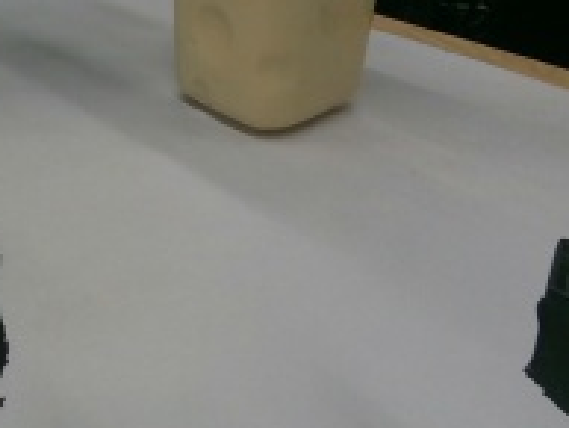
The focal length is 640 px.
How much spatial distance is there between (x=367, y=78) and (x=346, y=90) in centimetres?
6.6

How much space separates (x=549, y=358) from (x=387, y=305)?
0.452 ft

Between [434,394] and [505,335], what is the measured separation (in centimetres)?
4.1

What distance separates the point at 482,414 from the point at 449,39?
413 mm

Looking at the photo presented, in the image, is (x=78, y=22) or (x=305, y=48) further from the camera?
(x=78, y=22)

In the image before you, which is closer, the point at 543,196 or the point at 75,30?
the point at 543,196

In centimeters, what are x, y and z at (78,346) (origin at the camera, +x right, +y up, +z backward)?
(-6.6, -4.3, -19.8)

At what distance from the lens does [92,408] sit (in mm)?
179

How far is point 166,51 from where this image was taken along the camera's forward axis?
423mm

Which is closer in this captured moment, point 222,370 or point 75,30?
point 222,370

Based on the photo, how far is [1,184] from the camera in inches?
10.73

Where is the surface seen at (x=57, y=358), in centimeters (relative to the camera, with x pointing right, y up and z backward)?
(-7.1, -4.6, -19.3)

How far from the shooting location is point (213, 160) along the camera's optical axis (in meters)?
0.308

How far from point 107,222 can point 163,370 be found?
0.277 feet

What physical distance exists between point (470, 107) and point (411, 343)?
20.7 centimetres

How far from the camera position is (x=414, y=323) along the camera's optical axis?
0.225 m

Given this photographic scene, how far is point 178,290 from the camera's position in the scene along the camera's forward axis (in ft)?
0.743

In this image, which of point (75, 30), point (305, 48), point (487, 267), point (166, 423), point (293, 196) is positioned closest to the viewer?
point (166, 423)

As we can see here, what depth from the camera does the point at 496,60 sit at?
51.4 cm

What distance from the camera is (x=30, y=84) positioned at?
0.365 meters

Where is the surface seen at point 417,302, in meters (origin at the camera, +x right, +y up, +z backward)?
(0.046, -0.032, -0.236)

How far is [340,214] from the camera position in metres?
0.279

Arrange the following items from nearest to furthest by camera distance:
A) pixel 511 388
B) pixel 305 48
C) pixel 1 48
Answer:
pixel 511 388 < pixel 305 48 < pixel 1 48
